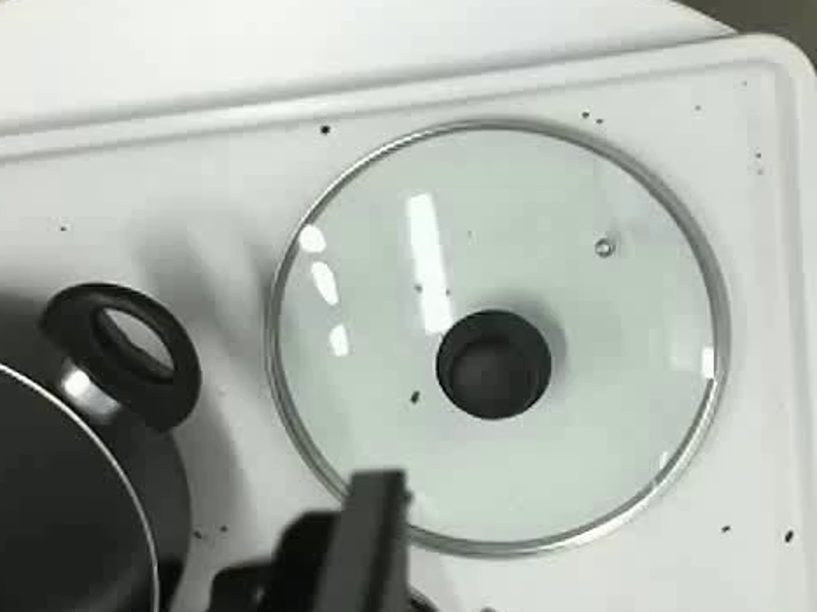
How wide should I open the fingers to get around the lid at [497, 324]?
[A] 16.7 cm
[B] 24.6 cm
[B] 24.6 cm
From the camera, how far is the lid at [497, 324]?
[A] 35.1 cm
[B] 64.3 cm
[B] 64.3 cm
